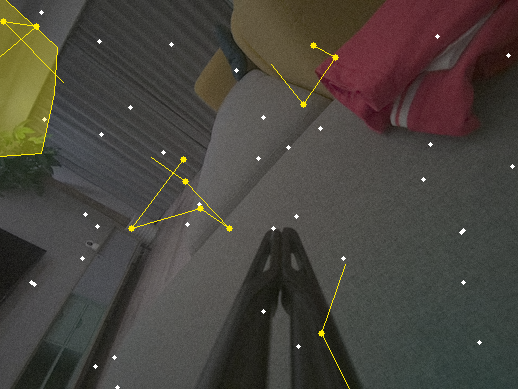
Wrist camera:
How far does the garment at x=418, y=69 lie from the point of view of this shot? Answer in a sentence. The depth of the garment at x=418, y=69 is 0.17 meters.
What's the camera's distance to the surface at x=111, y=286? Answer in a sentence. The surface at x=111, y=286 sits 2.58 meters from the camera.
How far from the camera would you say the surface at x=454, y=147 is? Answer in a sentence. The distance from the camera to the surface at x=454, y=147 comes out to 0.17 meters.
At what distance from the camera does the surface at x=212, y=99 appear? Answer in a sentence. The surface at x=212, y=99 appears at a camera distance of 2.88 meters.
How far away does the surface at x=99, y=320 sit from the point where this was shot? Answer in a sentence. The camera is separated from the surface at x=99, y=320 by 2.23 meters.
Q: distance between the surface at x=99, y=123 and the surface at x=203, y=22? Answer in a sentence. Between the surface at x=99, y=123 and the surface at x=203, y=22, the distance is 1.85 meters.
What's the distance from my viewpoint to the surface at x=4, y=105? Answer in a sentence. In this image, the depth of the surface at x=4, y=105 is roughly 3.36 meters.
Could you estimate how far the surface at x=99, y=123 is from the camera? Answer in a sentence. The depth at the surface at x=99, y=123 is 3.69 meters.
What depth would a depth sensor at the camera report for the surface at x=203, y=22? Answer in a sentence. From the look of it, the surface at x=203, y=22 is 3.38 meters from the camera.
